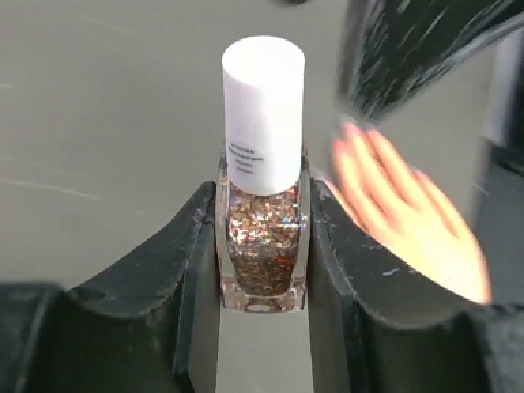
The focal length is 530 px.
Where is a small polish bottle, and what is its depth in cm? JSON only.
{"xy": [262, 199], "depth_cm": 11.4}
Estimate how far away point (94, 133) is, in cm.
39.8
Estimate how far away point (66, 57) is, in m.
0.424
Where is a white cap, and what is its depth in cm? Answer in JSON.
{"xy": [262, 67], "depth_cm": 9.4}
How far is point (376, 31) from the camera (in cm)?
9.6
